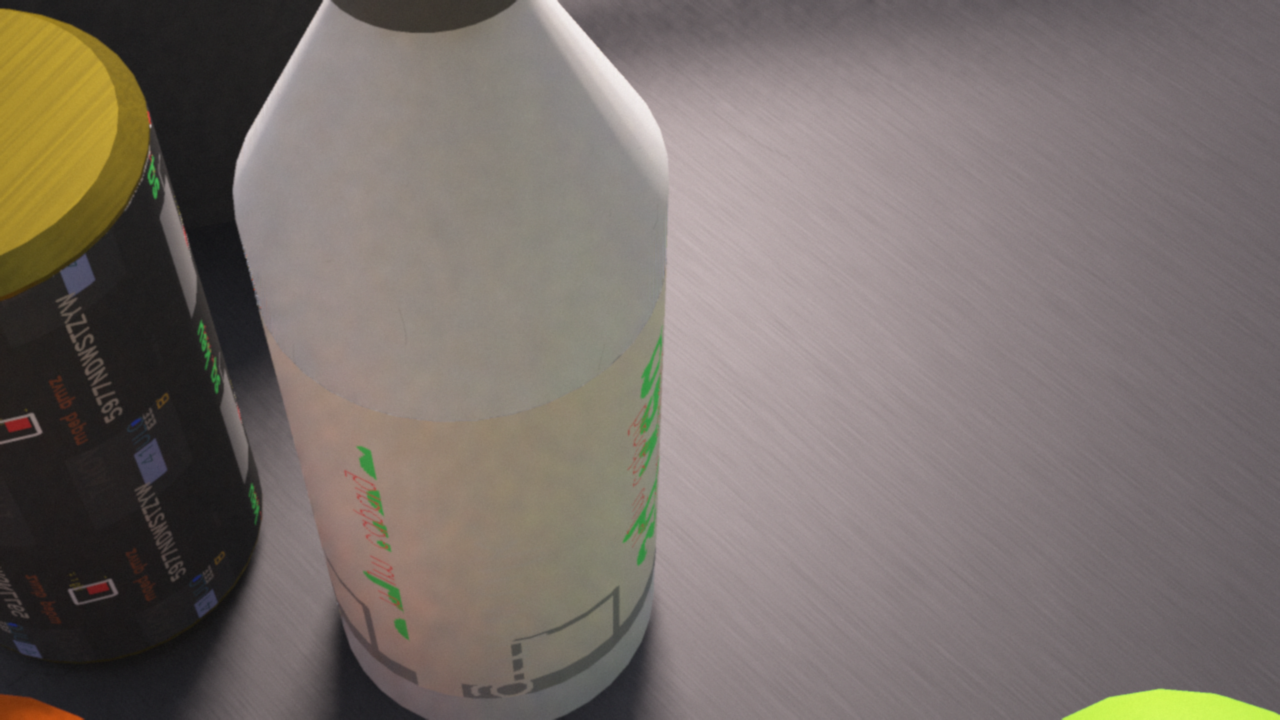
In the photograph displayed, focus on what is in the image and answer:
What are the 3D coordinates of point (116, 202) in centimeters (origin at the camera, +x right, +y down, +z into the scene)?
(-8.1, -2.4, 27.6)

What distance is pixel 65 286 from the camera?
10.73 inches

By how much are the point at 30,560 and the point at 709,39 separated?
0.228 m

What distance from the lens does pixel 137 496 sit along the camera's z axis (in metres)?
0.319

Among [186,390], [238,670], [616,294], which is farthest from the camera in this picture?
[238,670]

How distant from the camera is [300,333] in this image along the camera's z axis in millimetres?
259

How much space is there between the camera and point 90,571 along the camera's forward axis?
1.078ft

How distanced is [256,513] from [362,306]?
0.442 feet

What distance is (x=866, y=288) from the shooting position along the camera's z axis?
1.374 ft

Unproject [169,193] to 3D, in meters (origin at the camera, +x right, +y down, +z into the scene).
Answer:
(-0.079, -0.028, 0.299)

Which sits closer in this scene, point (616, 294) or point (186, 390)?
point (616, 294)

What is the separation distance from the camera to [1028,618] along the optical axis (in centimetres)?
36.8

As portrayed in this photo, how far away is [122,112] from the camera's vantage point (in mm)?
283

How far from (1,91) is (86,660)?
0.124 metres

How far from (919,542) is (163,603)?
0.512ft

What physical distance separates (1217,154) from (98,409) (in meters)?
0.284

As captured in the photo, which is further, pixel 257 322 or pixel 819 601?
pixel 257 322

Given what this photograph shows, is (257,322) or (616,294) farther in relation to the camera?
(257,322)

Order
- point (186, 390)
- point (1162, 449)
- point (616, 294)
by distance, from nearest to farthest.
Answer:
point (616, 294)
point (186, 390)
point (1162, 449)

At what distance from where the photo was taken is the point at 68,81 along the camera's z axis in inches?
11.27

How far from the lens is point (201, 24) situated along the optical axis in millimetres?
376

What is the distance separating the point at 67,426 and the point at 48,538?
0.104ft

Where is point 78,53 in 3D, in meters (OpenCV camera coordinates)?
(-0.091, -0.050, 0.290)
